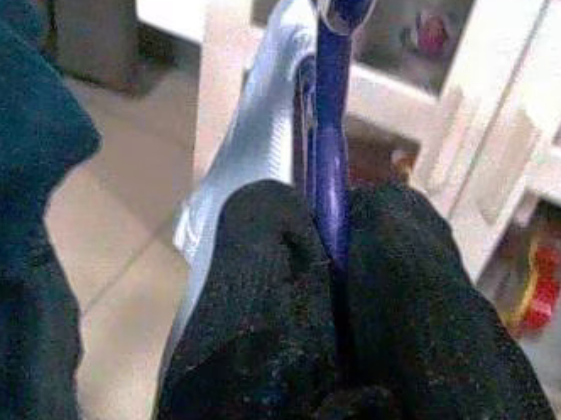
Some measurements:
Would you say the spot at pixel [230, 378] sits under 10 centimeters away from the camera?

yes

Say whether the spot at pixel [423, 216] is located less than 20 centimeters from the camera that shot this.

yes

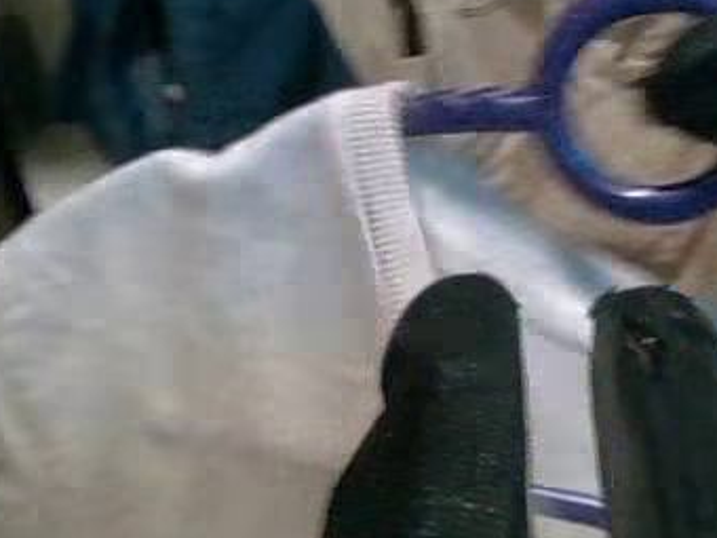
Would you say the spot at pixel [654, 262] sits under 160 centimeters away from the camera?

yes

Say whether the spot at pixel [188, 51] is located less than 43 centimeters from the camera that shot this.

no

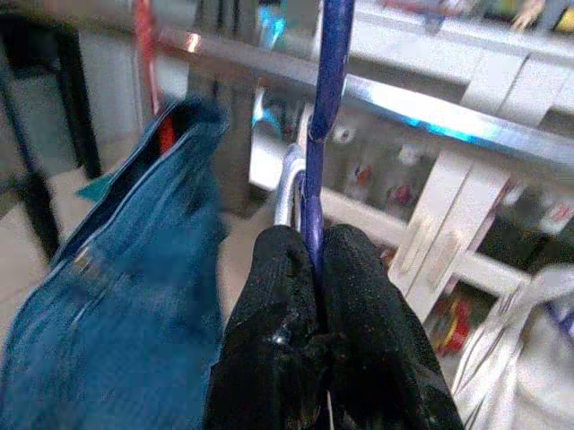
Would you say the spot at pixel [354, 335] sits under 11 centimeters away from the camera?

yes

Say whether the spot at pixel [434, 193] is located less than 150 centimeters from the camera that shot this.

yes

